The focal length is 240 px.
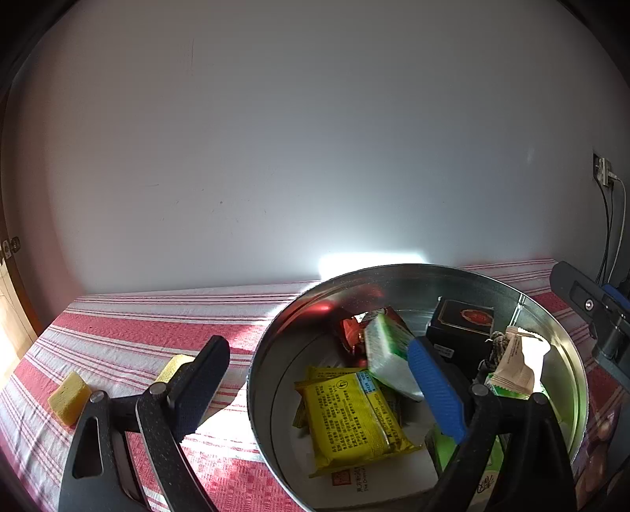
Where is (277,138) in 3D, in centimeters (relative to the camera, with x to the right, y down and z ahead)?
(-5.9, -20.2, 32.6)

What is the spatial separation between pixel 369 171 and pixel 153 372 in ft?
1.38

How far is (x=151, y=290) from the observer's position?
17.27 inches

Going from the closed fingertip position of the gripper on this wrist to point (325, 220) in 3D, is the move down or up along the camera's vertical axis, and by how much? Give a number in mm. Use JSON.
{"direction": "up", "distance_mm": 117}

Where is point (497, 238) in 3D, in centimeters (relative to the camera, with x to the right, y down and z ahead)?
(38.5, -6.9, 40.9)

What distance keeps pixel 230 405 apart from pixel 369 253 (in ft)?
1.06

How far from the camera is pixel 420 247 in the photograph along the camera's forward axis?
1.357ft

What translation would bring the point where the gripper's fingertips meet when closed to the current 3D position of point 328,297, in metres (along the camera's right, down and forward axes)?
(0.014, -0.006, 0.135)

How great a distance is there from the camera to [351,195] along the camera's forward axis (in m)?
0.37

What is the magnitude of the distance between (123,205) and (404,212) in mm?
532

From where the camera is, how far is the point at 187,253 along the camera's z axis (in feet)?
1.33

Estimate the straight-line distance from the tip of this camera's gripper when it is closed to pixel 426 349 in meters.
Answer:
0.06

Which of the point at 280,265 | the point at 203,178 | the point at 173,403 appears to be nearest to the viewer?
the point at 173,403

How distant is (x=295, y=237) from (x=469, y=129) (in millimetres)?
372

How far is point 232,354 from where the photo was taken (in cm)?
26.7

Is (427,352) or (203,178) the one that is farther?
(203,178)

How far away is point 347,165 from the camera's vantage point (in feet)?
1.14

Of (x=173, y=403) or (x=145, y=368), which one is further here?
(x=145, y=368)

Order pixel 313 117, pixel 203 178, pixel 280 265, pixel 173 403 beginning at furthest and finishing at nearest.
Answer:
1. pixel 280 265
2. pixel 203 178
3. pixel 313 117
4. pixel 173 403

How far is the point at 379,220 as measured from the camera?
0.39m

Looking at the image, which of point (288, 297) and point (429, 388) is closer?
point (429, 388)

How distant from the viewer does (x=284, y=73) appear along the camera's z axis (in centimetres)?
27.5

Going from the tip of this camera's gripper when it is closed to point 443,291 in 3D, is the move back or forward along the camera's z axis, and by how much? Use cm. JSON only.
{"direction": "forward", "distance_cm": 15.9}

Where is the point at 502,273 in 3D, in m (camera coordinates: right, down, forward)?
(0.371, 0.004, 0.381)

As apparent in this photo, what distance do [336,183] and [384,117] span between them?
0.447 feet

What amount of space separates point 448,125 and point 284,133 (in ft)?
0.90

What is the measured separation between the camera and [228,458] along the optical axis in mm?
149
